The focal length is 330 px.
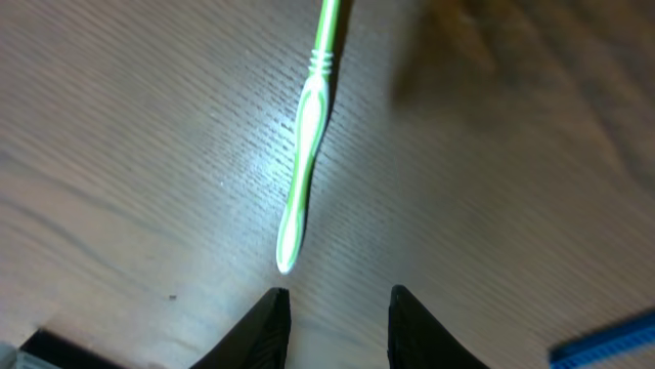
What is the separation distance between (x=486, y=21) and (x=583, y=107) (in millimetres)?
55

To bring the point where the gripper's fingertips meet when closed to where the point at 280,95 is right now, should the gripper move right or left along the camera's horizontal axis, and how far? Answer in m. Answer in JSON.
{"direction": "left", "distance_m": 0.022}

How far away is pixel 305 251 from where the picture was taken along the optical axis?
20.1 cm

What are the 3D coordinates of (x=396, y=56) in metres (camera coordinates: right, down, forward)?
(0.028, -0.054, 0.139)

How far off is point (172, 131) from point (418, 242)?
14.5cm

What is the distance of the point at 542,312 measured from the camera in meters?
0.192

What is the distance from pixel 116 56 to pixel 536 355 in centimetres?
29.6

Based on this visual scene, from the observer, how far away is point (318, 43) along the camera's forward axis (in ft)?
0.430

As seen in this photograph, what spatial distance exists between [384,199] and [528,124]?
7.4 centimetres

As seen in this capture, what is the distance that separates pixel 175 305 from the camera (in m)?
0.251

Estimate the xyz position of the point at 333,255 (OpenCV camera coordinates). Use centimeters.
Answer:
(0.2, 4.2, 19.9)

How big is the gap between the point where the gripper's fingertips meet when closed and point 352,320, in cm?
14.2

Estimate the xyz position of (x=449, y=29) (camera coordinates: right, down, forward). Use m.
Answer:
(0.047, -0.062, 0.130)

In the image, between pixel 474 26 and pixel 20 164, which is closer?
pixel 474 26

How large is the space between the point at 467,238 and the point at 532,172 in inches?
1.82

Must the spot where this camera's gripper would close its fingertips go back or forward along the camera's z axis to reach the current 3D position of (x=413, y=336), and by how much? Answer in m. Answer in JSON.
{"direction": "back", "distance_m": 0.030}

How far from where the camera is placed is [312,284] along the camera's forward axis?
213mm

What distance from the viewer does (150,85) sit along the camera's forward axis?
16.4 centimetres

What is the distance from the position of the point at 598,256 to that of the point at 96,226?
29.9 cm

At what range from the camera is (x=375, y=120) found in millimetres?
154

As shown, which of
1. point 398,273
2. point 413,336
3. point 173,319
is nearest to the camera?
point 413,336

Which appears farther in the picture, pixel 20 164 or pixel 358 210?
pixel 20 164

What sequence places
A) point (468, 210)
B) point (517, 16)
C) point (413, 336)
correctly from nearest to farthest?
point (413, 336) → point (517, 16) → point (468, 210)

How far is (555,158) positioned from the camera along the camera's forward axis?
148 mm

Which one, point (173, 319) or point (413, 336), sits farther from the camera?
point (173, 319)

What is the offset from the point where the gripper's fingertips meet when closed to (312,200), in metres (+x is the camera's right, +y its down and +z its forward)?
(-0.009, -0.026, 0.086)

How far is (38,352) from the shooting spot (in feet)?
1.013
